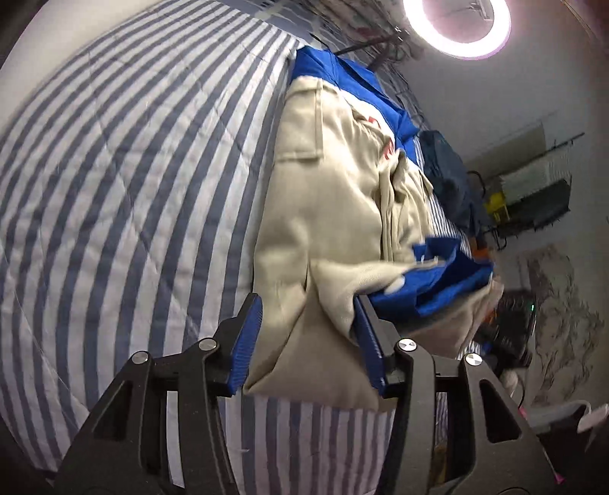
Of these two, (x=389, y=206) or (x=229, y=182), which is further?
(x=389, y=206)

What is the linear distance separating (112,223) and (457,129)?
2395 millimetres

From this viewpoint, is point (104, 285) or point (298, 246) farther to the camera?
point (298, 246)

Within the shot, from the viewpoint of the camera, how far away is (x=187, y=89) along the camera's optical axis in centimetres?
16.9

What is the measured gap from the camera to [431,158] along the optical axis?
1.712 ft

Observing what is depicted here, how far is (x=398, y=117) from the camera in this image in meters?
0.413

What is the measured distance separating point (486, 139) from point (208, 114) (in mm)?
2551

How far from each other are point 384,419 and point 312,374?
0.146m

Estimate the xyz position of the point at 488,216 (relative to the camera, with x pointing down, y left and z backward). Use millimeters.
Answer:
(-85, -605, -594)

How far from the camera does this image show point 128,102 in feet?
0.421

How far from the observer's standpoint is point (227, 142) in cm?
18.2

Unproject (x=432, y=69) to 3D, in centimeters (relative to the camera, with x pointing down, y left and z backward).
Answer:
(-126.2, -93.6, -117.5)

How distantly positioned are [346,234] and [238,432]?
0.179 m

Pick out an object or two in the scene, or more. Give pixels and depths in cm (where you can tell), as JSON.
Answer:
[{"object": "ring light", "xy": [456, 27]}, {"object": "wire rack", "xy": [533, 190]}, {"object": "large beige work jacket", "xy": [327, 213], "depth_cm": 18.7}, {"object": "striped bedspread", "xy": [134, 190], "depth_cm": 12.4}]

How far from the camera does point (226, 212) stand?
0.165m

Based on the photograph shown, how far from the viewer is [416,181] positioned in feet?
1.186

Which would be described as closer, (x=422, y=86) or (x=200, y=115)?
(x=200, y=115)

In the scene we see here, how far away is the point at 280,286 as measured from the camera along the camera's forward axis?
158 mm
